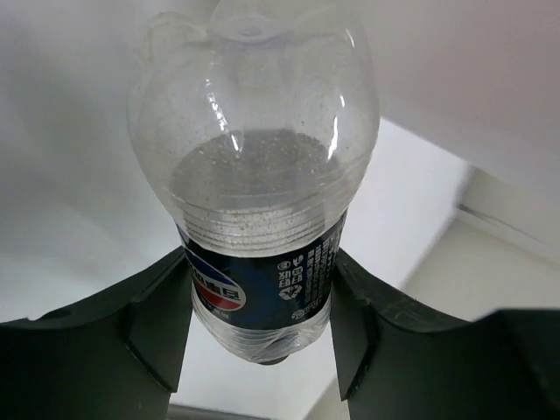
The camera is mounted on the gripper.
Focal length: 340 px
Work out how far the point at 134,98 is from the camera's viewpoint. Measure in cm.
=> 17.9 cm.
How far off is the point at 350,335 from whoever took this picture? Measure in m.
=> 0.098 m.
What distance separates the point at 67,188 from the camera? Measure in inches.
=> 6.8 in.
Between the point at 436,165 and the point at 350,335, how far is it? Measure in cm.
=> 62.7 cm.
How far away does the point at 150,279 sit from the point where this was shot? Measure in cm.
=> 10.0 cm.
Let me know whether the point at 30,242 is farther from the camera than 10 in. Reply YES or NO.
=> NO.
